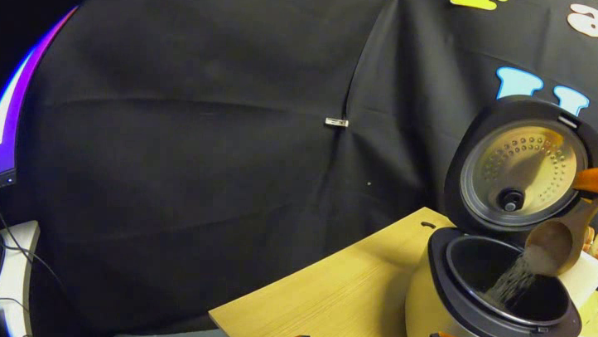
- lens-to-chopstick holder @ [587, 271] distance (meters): 0.26
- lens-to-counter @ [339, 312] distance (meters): 0.34
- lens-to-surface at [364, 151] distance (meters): 0.99
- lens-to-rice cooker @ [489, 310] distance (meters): 0.17
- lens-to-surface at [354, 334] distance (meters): 0.29
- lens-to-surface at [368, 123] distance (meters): 0.98
